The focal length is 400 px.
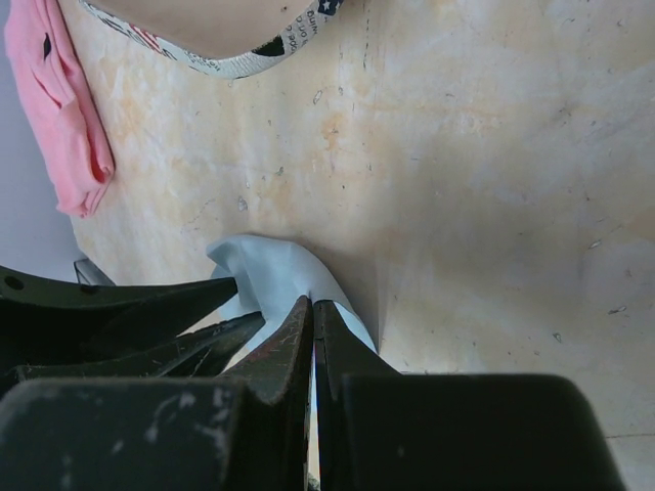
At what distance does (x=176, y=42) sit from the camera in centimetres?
12.8

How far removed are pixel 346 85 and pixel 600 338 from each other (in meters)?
0.113

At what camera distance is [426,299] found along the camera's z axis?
14.4cm

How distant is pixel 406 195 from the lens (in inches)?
5.45

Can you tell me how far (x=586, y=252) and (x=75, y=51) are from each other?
0.445 m

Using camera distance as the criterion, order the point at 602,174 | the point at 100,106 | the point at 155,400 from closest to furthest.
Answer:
the point at 155,400
the point at 602,174
the point at 100,106

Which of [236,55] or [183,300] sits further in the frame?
[183,300]

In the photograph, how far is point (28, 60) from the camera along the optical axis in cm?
41.3

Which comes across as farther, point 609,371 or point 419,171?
point 419,171

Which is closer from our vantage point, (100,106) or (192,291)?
(192,291)

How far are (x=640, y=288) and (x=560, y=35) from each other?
0.063 metres

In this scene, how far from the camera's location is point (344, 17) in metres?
0.138

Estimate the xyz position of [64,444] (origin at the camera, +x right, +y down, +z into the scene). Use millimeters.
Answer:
(-20, 15, 30)

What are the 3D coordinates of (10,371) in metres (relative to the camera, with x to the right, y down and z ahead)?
(-0.113, 0.044, 0.141)

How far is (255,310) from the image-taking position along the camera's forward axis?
234mm

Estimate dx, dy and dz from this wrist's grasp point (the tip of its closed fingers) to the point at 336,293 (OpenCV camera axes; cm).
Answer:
(0.7, -0.1, 2.2)

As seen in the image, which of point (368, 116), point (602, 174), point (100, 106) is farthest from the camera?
point (100, 106)

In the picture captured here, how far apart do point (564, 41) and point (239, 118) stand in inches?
5.82

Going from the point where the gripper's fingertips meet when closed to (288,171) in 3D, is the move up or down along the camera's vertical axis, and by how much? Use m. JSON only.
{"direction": "up", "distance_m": 0.056}

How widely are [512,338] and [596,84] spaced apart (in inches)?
2.88

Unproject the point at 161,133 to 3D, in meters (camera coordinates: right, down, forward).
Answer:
(-0.115, -0.080, 0.277)

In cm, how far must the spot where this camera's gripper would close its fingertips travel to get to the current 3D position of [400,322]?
3.5

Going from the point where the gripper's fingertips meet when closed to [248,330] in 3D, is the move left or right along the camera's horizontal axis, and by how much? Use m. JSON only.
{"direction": "left", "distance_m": 0.041}

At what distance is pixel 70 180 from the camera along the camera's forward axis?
401 millimetres

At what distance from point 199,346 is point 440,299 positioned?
0.122 metres

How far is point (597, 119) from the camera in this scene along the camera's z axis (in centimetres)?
9.3

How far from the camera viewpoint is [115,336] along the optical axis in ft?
0.668
